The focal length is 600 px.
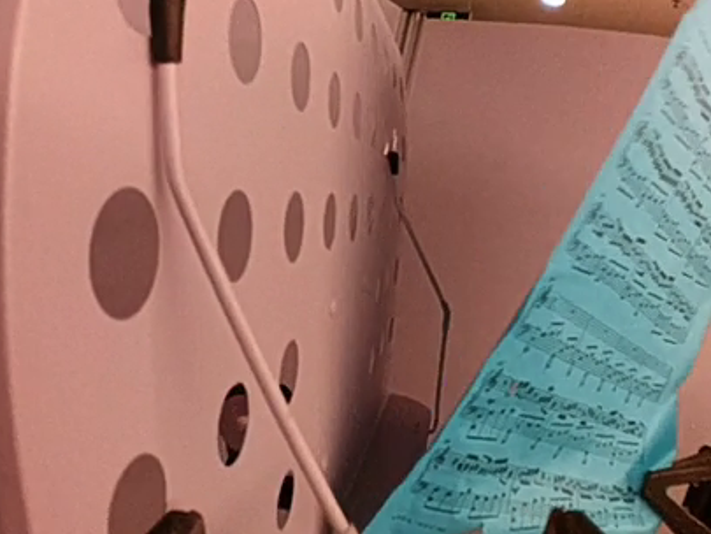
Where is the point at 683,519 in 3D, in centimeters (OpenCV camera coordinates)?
(19.1, 15.0, 29.5)

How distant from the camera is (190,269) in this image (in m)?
0.107

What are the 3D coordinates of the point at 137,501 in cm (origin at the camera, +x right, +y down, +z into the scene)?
(-3.6, 3.9, 9.0)

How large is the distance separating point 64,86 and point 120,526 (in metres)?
0.066

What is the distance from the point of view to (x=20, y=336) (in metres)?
0.062

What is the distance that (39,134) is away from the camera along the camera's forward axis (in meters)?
0.062

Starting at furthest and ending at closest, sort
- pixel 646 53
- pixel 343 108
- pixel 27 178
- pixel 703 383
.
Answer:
pixel 646 53 > pixel 703 383 > pixel 343 108 > pixel 27 178

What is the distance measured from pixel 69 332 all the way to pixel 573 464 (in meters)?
0.264

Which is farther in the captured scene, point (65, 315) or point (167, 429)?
point (167, 429)

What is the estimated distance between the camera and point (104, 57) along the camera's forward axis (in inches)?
2.87

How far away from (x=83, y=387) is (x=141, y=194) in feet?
0.100

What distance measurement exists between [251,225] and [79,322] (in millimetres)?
69

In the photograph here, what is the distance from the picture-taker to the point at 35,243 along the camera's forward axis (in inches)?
2.52

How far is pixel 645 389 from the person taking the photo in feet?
0.914

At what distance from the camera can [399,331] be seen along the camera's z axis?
918 millimetres

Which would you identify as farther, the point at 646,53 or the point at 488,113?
the point at 488,113

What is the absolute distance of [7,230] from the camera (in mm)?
59

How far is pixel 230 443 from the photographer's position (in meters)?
0.131

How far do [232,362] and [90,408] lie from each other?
54 mm

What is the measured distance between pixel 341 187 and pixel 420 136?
69.9 centimetres

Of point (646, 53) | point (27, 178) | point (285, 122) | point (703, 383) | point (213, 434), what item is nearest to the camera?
point (27, 178)

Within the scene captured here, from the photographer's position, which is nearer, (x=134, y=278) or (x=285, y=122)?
(x=134, y=278)

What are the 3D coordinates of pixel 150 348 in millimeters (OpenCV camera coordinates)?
(-34, 14, 94)
